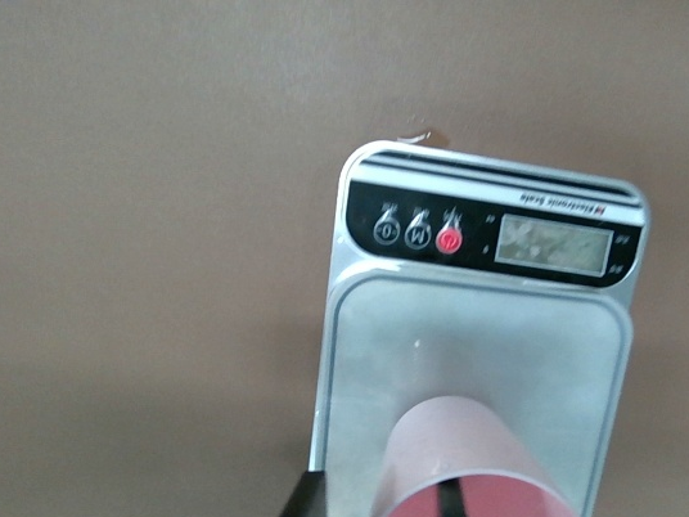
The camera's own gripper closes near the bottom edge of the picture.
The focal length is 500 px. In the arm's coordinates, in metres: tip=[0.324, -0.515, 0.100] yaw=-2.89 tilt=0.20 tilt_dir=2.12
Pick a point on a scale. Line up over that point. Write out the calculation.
Scale: pixel (482, 279)
Going straight down, the gripper lands at: (380, 502)
Offset right in the picture ≈ 0.050 m
Offset up in the picture ≈ 0.056 m
Picture right, in the arm's axes = (cos(yaw), sin(yaw)) = (cos(-2.89), sin(-2.89)) = (-0.969, -0.249)
Picture up, in the arm's axes = (-sin(yaw), cos(yaw)) = (0.249, -0.969)
Move = offset right × picture right + offset up × picture up = 0.050 × (-0.969, -0.249) + 0.056 × (0.249, -0.969) = (-0.035, -0.067) m
Target = tip + move = (0.324, -0.515) + (-0.035, -0.067) = (0.289, -0.582) m
Length of the move = √((-0.035)² + (-0.067)²) = 0.076 m
Lined up already (within 0.02 m)? 0.076 ≥ 0.02, so no
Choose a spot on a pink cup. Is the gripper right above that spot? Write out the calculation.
Pink cup: pixel (449, 437)
Going straight down, the gripper lands at: (380, 502)
Offset right in the picture ≈ 0.025 m
Offset up in the picture ≈ 0.014 m
Picture right, in the arm's axes = (cos(yaw), sin(yaw)) = (cos(-2.89), sin(-2.89)) = (-0.969, -0.249)
Picture up, in the arm's axes = (-sin(yaw), cos(yaw)) = (0.249, -0.969)
Move = offset right × picture right + offset up × picture up = 0.025 × (-0.969, -0.249) + 0.014 × (0.249, -0.969) = (-0.021, -0.020) m
Target = tip + move = (0.324, -0.515) + (-0.021, -0.020) = (0.303, -0.535) m
Length of the move = √((-0.021)² + (-0.020)²) = 0.029 m
Lined up (within 0.02 m)? 0.029 ≥ 0.02, so no
